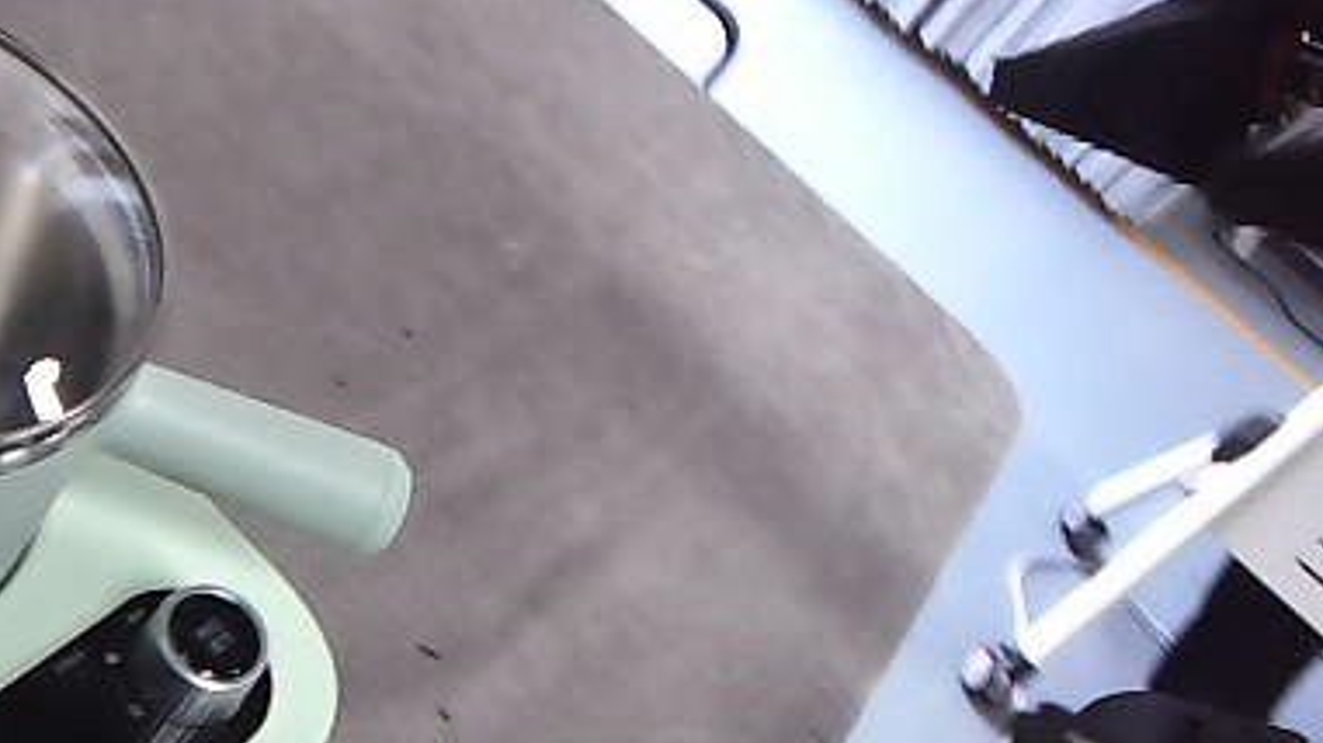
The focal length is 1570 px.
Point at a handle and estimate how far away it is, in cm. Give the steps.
Position in the image: (206, 435)
Edges: (239, 502), (276, 409)
Span in the image = √((276 − 239)² + (502 − 409)²) = 100 px
Physical span ≈ 2.7 cm
Depth = focal length × physical span ÷ span in the image = 1570 × 2.7 ÷ 100 = 42.4 cm
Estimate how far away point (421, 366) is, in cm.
66.1
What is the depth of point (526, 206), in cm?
78.0
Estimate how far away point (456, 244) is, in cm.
73.0
